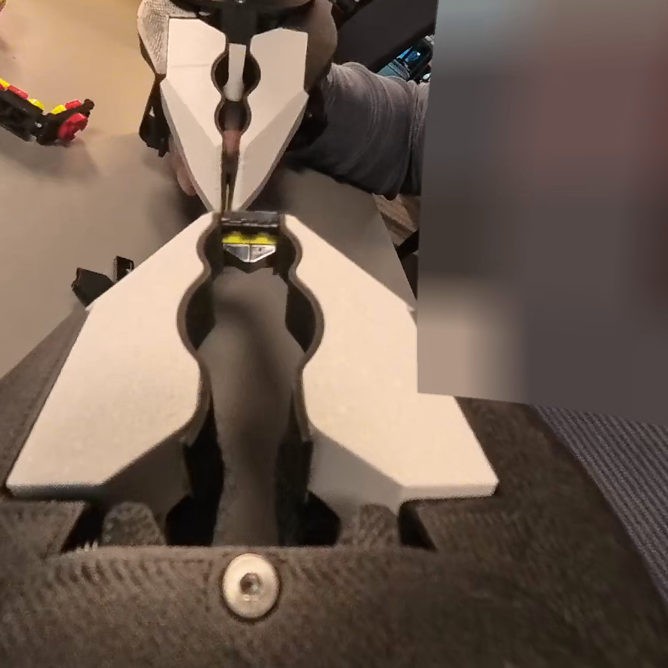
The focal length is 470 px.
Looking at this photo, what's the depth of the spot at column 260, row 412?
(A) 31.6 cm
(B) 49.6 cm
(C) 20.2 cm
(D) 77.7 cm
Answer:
(C)
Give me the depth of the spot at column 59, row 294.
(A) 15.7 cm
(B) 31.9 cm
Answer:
(A)
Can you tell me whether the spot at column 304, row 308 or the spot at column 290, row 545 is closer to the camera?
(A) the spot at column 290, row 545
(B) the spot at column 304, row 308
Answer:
(B)
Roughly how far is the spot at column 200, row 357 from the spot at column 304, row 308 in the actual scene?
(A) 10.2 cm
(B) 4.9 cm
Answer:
(A)
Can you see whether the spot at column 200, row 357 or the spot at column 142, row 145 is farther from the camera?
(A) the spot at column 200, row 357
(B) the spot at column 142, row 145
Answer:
(B)
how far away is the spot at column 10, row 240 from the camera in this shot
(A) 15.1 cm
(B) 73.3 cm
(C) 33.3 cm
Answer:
(A)
